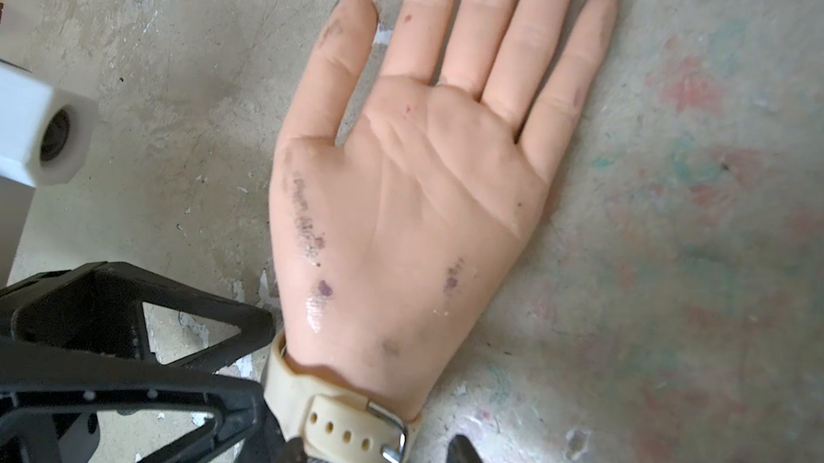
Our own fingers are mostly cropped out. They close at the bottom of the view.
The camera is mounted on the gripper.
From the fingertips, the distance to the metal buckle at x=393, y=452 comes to 2.2 cm.
